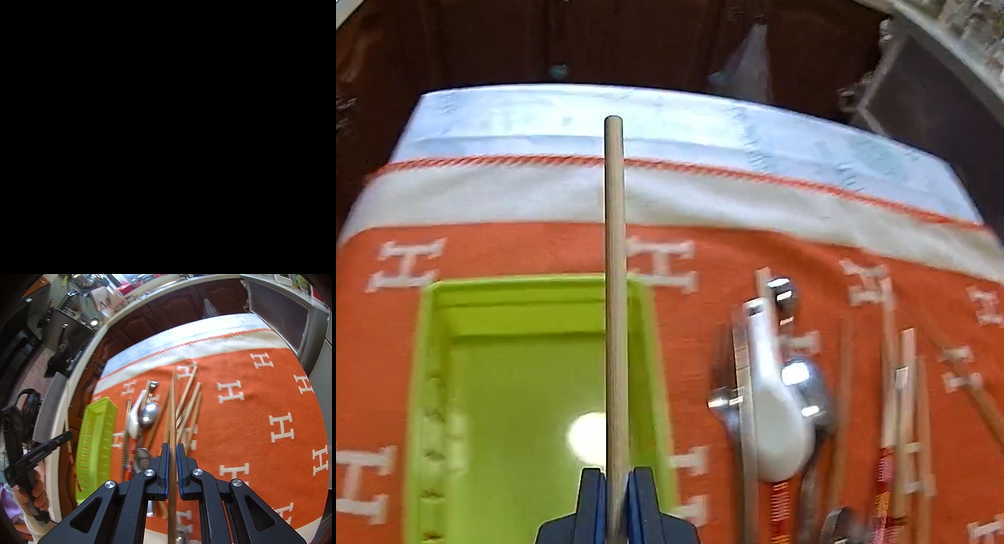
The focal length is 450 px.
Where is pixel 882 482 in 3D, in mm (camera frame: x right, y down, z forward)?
(145, 127, 250)

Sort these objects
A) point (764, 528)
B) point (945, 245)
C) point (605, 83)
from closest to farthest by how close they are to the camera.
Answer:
point (764, 528) → point (945, 245) → point (605, 83)

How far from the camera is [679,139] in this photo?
1.383ft

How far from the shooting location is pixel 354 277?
259 millimetres

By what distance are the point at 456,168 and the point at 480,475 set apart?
9.75 inches

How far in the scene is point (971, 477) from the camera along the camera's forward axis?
10.57 inches

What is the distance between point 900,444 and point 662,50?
0.933 m

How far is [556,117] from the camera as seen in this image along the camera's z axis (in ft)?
1.347

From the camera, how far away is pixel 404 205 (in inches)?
12.04

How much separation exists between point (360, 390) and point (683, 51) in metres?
0.967

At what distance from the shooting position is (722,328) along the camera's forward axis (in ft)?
0.960

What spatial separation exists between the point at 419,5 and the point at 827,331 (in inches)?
36.38

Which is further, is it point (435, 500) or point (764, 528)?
point (764, 528)

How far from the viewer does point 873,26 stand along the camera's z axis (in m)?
0.955

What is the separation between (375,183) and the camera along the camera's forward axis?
12.55 inches

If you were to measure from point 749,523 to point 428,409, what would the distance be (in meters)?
0.181

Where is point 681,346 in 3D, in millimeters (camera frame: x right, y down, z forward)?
(7, 46, 279)

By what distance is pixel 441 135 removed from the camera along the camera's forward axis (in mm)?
372

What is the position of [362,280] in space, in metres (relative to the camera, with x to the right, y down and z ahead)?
(-0.208, -0.004, 0.258)

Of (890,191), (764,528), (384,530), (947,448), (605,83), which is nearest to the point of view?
(384,530)

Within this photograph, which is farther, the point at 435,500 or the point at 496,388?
the point at 496,388

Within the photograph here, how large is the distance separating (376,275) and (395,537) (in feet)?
0.577

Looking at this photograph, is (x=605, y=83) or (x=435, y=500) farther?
(x=605, y=83)
